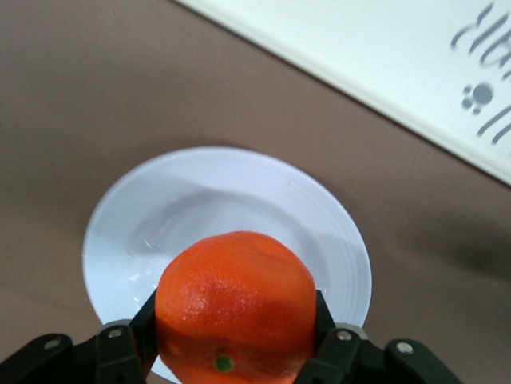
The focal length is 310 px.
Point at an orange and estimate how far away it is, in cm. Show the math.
Location: (235, 304)
Endpoints: (156, 307), (314, 307)
Size in pixels = 314 - 156 = 158 px
True size ≈ 6.5 cm
Depth = focal length × true size / size in pixels = 310 × 6.5 / 158 = 12.8 cm
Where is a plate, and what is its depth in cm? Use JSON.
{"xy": [188, 195], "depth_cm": 22.8}
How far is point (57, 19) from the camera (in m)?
0.209
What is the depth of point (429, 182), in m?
0.223
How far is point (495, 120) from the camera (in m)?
0.204
